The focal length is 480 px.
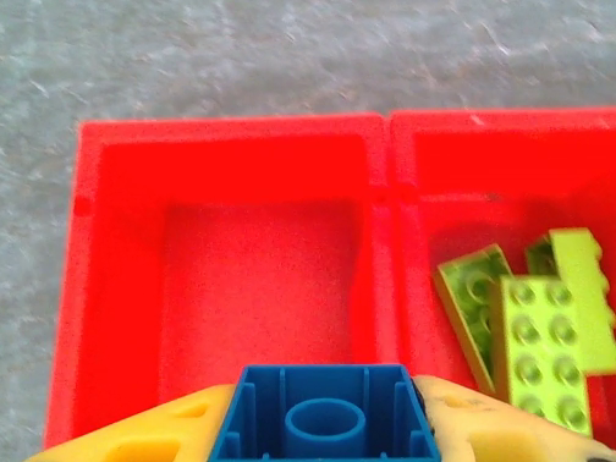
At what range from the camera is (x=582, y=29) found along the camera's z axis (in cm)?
28.6

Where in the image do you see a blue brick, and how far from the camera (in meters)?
(324, 429), 0.088 meters

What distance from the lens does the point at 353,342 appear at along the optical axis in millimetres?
239

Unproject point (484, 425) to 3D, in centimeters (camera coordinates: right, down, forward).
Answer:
(2.6, 2.9, 7.0)

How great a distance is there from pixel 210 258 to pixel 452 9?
210 mm

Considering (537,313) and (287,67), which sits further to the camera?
(287,67)

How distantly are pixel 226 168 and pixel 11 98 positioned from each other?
0.162 m

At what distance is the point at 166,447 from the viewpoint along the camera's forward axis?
72 millimetres

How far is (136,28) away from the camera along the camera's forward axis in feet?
0.963

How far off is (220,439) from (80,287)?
0.410ft

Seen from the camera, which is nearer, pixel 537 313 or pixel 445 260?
pixel 537 313

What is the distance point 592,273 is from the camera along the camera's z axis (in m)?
0.214

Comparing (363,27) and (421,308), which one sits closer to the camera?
(421,308)

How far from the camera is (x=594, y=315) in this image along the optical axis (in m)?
0.209

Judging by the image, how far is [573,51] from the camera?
282mm

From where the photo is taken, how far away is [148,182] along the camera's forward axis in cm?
22.0

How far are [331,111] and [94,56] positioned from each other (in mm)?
146

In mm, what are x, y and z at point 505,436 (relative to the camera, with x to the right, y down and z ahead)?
(29, 30, 69)
